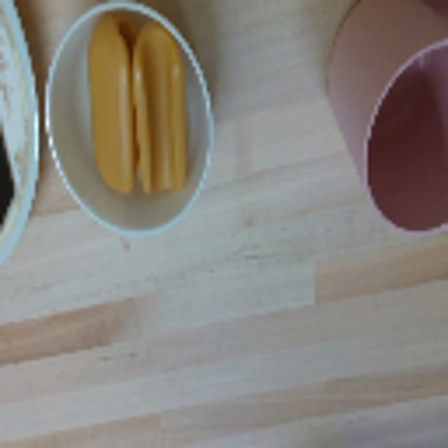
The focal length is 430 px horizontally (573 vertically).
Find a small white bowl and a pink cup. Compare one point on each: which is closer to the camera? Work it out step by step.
Small white bowl: pixel (68, 113), depth ~ 30.3 cm
Pink cup: pixel (390, 68), depth ~ 23.5 cm
Depths: 23.5 < 30.3
Closer: pink cup
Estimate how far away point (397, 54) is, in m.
0.23
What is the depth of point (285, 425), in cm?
43.4
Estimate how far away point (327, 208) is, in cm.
35.5
